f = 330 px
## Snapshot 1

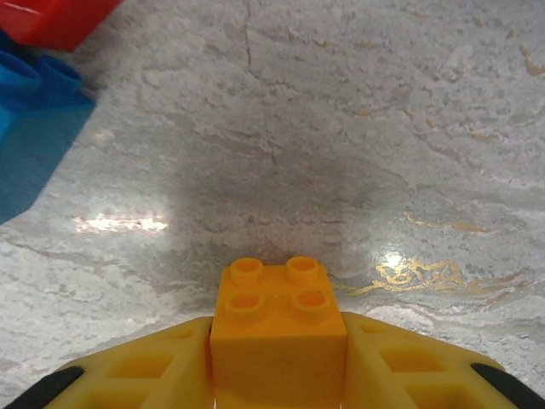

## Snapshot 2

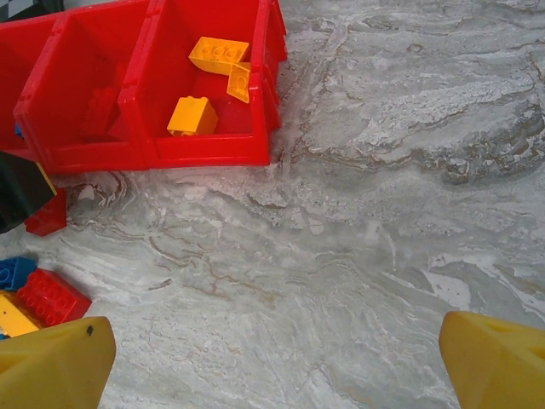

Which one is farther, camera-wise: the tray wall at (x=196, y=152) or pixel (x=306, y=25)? pixel (x=306, y=25)
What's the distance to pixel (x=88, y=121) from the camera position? roughly 37.1 centimeters
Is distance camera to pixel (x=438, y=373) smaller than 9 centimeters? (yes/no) no
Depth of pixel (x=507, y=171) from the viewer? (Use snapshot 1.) roughly 9.7 centimeters
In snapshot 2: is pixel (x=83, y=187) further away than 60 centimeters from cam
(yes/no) no
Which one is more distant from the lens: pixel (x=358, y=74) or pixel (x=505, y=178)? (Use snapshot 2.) pixel (x=358, y=74)
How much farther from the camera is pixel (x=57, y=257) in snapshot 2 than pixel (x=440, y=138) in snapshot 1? 24.7 centimeters
